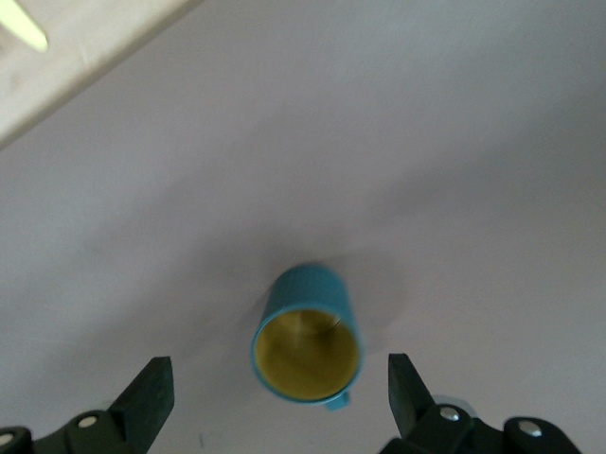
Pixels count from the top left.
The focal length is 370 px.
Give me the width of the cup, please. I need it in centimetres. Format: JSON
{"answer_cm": 8.2}
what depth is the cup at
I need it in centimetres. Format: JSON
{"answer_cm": 31.9}
